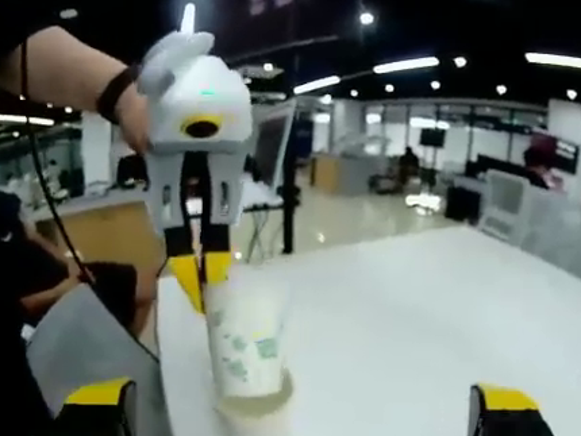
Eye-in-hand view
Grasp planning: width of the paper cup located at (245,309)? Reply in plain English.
The estimated width of the paper cup located at (245,309) is 55 mm.
